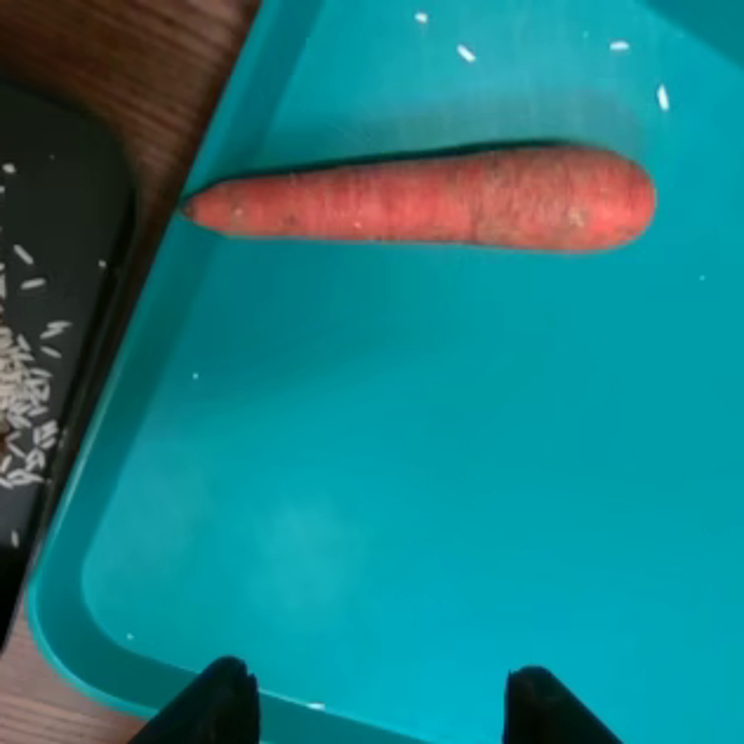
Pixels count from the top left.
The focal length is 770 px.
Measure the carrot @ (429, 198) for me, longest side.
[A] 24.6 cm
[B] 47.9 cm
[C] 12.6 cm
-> [C] 12.6 cm
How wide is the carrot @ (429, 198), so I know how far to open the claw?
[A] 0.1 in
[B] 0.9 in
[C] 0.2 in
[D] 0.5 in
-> [B] 0.9 in
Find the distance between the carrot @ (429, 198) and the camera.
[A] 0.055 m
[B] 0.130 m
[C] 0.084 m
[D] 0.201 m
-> [D] 0.201 m
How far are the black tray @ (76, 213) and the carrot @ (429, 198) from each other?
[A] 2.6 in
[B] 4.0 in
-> [B] 4.0 in
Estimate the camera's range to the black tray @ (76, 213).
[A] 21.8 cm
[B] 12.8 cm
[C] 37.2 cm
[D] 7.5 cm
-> [A] 21.8 cm
